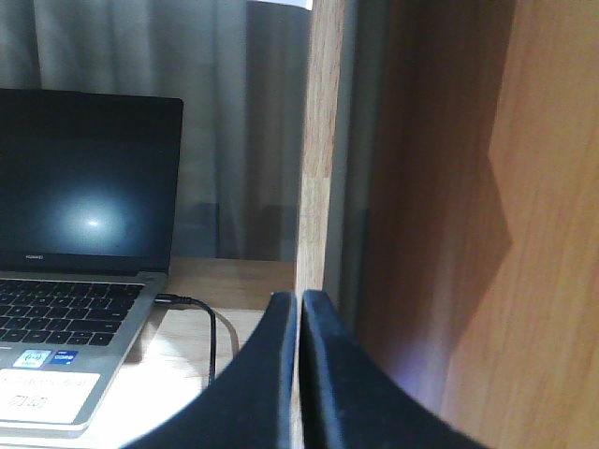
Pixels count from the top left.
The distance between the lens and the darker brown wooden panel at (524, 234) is 318 mm.
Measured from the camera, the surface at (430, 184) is 478 mm away.
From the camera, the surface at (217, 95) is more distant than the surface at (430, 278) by 208 mm.
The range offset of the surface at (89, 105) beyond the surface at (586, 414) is 307 mm.
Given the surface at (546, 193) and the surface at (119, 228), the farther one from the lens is the surface at (119, 228).
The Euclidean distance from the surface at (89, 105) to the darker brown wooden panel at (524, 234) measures 504 mm.
